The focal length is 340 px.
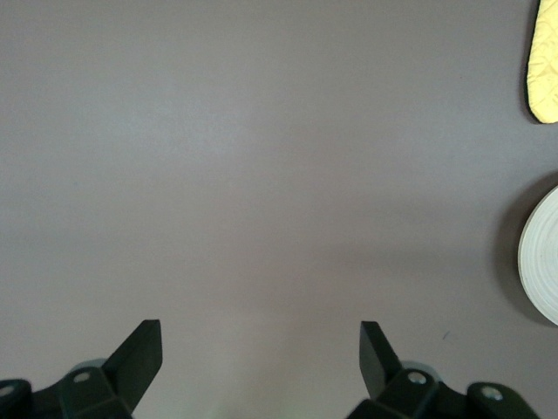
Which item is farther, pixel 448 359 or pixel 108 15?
pixel 448 359

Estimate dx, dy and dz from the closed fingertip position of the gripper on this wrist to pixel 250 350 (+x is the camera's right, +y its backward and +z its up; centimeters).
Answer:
(-5.1, -49.9, -20.7)

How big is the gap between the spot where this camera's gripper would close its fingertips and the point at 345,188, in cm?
47.2

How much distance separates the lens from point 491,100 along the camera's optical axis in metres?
0.58

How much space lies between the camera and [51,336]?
674 millimetres

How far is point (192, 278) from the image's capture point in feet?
2.11

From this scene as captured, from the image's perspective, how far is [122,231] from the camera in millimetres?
635

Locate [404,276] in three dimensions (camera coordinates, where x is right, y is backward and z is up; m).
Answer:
(0.228, -0.629, -0.117)

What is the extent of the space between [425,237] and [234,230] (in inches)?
13.86

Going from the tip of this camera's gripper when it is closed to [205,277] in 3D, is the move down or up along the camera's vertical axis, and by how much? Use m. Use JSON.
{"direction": "down", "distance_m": 0.059}

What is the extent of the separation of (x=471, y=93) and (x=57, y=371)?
95.1 centimetres

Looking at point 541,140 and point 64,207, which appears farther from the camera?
point 64,207

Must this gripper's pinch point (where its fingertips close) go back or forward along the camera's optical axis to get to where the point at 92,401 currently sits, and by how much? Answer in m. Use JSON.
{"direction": "back", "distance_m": 0.074}

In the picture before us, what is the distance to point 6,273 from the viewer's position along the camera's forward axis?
25.87 inches

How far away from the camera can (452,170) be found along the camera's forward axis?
596 mm

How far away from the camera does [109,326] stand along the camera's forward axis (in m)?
0.67

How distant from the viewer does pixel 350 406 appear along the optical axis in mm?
674

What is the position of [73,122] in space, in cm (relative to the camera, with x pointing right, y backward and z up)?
(-37.7, -60.7, 16.4)

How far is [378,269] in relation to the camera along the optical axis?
0.63 meters

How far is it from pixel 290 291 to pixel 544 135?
526 mm

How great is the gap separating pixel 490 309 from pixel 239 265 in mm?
481

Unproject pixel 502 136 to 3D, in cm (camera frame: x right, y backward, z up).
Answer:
(38.5, -58.4, 13.4)

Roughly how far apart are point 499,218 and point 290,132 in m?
0.41

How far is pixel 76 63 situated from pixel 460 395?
2.355 ft

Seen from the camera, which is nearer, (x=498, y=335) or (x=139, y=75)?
(x=139, y=75)
